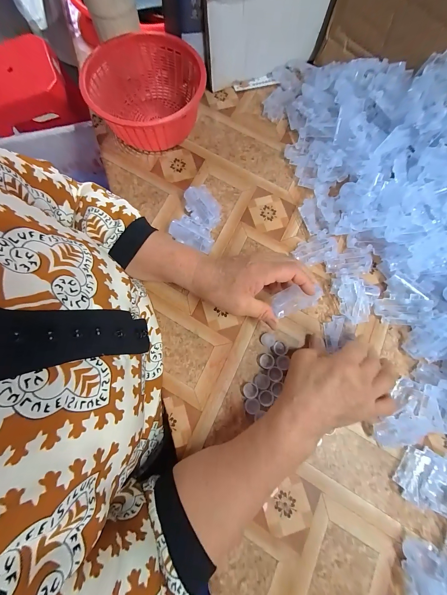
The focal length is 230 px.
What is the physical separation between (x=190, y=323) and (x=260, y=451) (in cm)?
18.1

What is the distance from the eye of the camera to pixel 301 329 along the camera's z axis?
34.7 centimetres

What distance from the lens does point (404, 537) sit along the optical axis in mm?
289

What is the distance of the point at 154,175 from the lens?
406 mm

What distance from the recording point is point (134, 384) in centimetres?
23.7

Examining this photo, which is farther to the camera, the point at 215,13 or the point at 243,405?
the point at 215,13

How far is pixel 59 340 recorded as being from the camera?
0.183 meters

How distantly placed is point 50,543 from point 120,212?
1.036 feet

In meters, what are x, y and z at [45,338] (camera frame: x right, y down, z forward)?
(-0.133, 0.031, 0.175)

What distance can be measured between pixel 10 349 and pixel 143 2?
673 millimetres

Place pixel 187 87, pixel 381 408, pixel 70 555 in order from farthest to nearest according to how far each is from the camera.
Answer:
pixel 187 87 → pixel 381 408 → pixel 70 555

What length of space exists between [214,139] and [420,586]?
26.75 inches

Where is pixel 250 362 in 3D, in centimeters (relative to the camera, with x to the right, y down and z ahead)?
(3.9, 9.3, 33.6)

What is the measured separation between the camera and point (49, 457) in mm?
162

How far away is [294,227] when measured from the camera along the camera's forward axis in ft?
1.264

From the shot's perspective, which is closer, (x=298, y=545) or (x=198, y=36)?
(x=298, y=545)

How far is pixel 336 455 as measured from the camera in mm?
309

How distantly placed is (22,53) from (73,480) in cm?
130.6

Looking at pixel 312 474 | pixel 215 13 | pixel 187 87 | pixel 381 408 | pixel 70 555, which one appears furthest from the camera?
pixel 187 87

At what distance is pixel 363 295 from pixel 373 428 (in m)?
0.181

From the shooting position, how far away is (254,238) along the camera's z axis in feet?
1.242

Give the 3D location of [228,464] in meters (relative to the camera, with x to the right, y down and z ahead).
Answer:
(0.005, 0.181, 0.253)

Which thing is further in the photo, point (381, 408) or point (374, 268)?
point (374, 268)
